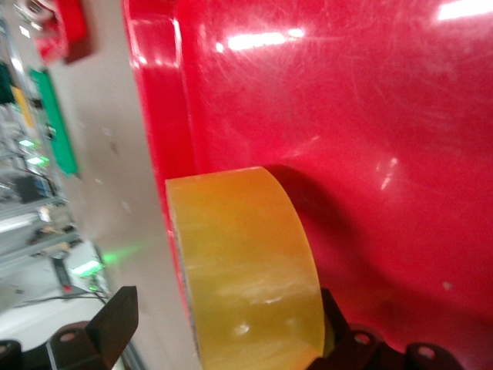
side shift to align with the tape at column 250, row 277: 11 mm right
